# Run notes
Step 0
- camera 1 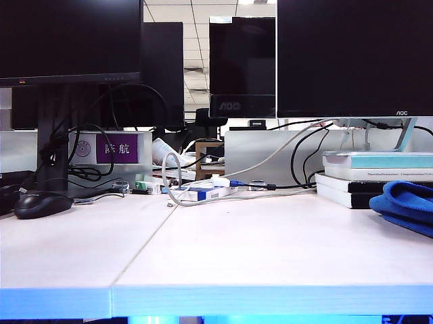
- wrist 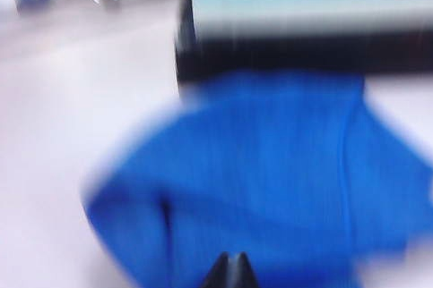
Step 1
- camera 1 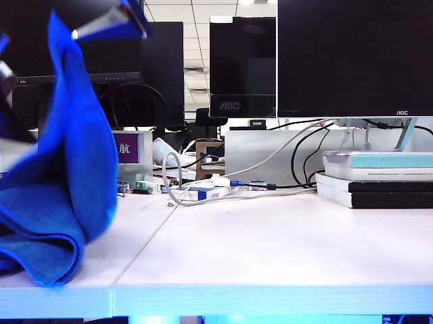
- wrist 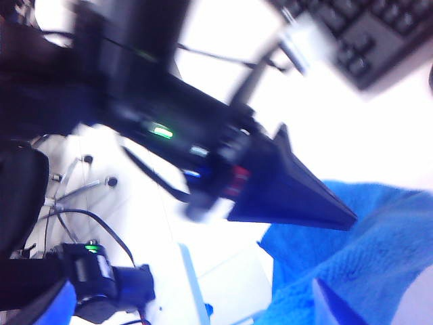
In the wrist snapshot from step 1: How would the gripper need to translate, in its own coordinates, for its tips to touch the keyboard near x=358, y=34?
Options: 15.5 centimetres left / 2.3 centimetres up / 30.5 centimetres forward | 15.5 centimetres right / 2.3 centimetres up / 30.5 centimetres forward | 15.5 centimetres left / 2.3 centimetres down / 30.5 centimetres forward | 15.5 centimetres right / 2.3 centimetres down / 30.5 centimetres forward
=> 15.5 centimetres right / 2.3 centimetres up / 30.5 centimetres forward
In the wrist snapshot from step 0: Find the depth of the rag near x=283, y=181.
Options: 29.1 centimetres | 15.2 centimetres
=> 29.1 centimetres
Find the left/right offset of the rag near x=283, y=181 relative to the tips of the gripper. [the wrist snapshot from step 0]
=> 1.5 centimetres right.
